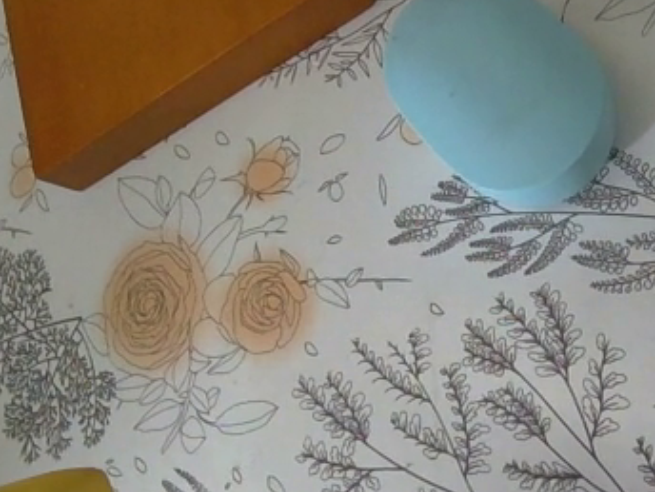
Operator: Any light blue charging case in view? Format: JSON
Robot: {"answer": true}
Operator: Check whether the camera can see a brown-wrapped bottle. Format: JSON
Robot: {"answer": false}
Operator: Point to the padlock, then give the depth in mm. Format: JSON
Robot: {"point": null, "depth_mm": null}
